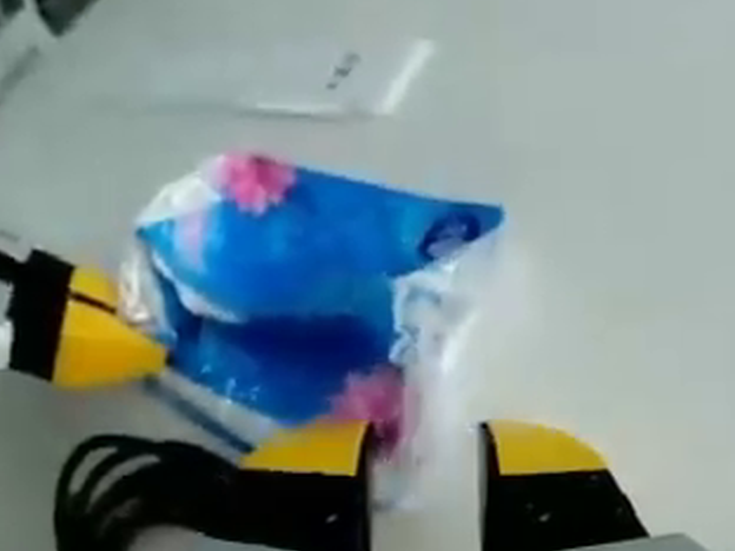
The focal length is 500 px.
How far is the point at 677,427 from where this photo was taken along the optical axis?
4.54 inches

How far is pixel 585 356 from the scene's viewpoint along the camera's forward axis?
137 millimetres

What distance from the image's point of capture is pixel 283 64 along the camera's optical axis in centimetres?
28.3

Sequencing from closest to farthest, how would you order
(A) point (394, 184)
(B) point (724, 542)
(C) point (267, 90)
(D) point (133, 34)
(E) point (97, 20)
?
(B) point (724, 542) → (A) point (394, 184) → (C) point (267, 90) → (D) point (133, 34) → (E) point (97, 20)

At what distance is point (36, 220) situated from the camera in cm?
32.1

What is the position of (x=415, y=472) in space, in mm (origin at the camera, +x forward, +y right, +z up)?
(139, 13, -59)

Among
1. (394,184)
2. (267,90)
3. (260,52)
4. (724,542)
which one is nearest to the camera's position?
(724,542)

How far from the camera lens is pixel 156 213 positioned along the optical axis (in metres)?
0.187

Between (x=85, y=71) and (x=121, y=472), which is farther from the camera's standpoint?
(x=85, y=71)

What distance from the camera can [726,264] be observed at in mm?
129

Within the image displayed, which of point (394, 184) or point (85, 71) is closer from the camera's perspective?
point (394, 184)

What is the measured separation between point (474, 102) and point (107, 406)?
0.705ft

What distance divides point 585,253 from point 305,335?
0.097 m

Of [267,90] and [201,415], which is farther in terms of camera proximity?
[267,90]

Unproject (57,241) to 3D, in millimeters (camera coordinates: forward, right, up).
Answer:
(290, -209, 14)

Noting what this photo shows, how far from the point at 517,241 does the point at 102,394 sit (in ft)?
0.627

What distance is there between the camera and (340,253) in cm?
18.3

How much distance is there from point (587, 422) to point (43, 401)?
251 mm

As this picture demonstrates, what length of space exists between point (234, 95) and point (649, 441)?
0.281 meters

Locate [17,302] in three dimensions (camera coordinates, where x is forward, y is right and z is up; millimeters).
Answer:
(149, -127, -15)

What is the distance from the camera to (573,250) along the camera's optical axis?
15.5 centimetres

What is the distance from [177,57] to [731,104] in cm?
38.5

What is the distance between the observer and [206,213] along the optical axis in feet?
0.644
